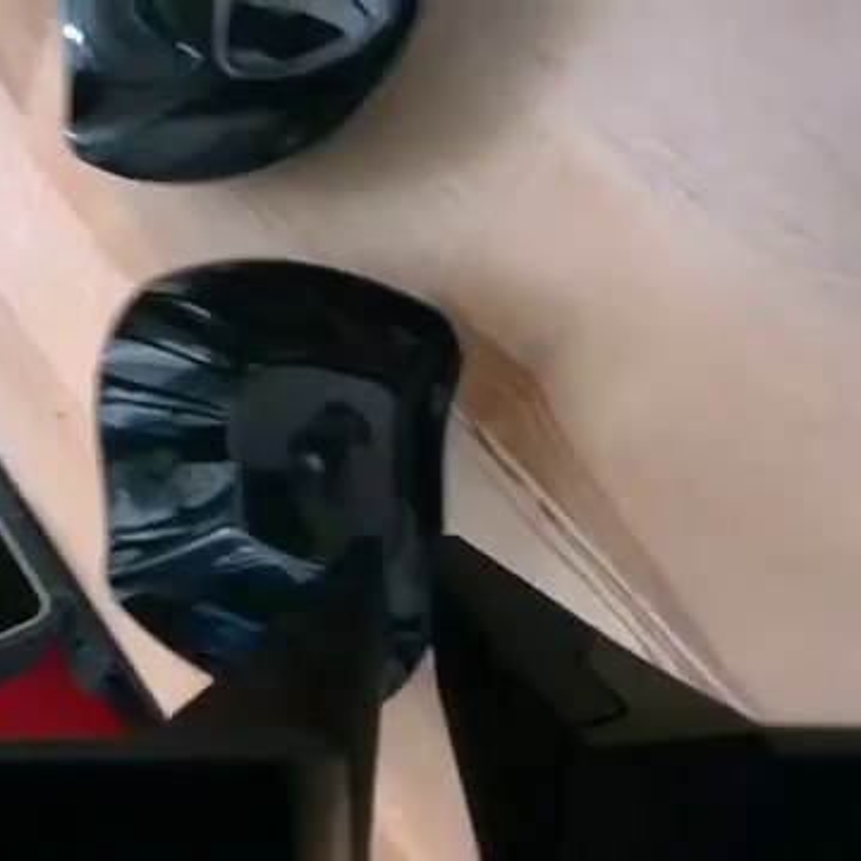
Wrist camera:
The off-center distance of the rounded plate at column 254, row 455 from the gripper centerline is 2.5cm left.
